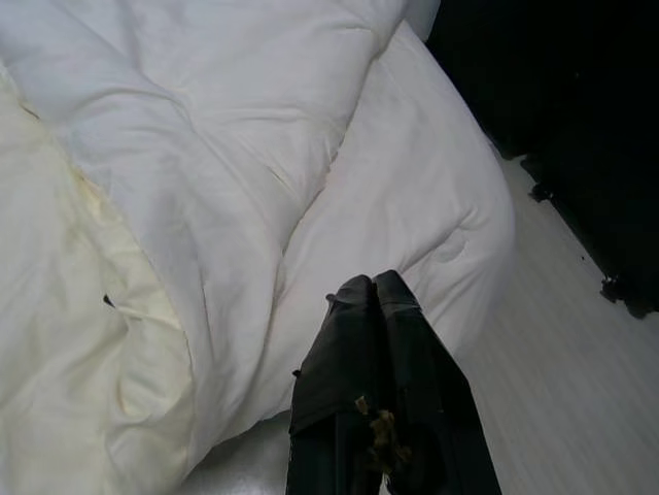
In the real scene, point x=408, y=376 and point x=184, y=459 are separated by 24 cm, point to point.
Point x=184, y=459 appears at a camera distance of 25 cm.
Seen from the camera, point x=161, y=69 lies at a depth of 37 cm.
distance from point x=463, y=171 to point x=29, y=90 is roughly 38 cm
The picture puts point x=408, y=376 at a depth of 7 cm.
Along the camera's viewing axis, point x=2, y=320 is 25 cm out.
The picture puts point x=29, y=90 at a depth of 33 cm.
The distance from point x=2, y=320 to point x=636, y=394 is 107 cm.
